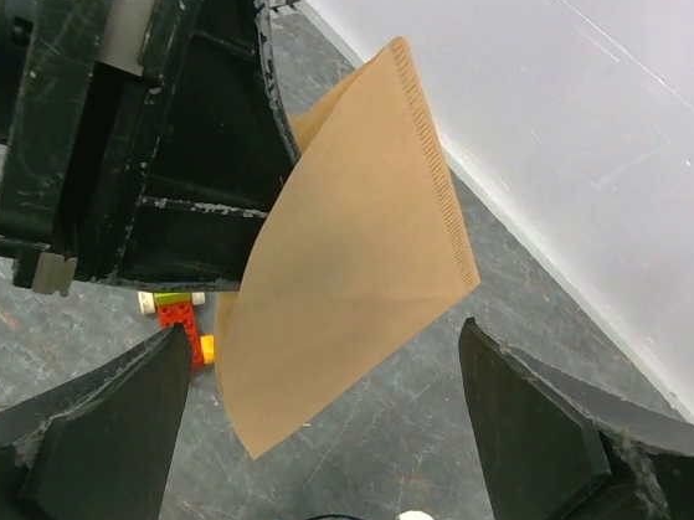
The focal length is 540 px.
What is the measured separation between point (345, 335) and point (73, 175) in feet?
0.330

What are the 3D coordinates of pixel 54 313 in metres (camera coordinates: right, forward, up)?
(-0.285, 0.510, -0.052)

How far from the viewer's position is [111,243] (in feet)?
0.393

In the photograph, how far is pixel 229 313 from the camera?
16.2 centimetres

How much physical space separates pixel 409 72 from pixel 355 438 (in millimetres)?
417

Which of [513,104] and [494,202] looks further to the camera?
[494,202]

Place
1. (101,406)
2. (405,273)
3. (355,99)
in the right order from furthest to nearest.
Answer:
(405,273), (355,99), (101,406)

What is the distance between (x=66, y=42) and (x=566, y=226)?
637mm

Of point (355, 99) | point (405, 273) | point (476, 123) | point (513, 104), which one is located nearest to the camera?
point (355, 99)

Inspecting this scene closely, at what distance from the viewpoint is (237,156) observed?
0.452 feet

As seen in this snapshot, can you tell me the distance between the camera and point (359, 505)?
1.570 ft

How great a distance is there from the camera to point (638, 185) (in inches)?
21.97

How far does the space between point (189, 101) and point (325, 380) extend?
10.8 cm

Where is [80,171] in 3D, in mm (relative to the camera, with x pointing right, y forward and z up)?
(-57, 114, 19)

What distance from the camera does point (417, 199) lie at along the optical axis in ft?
0.577

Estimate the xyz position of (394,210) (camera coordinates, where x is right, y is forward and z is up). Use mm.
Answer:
(15, 171, 16)

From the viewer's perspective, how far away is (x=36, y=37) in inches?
3.49

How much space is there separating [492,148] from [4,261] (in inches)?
22.47

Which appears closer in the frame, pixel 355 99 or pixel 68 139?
pixel 68 139

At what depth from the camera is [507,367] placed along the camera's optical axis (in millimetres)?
110

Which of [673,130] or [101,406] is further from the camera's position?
[673,130]

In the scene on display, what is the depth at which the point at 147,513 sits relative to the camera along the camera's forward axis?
11.0 centimetres
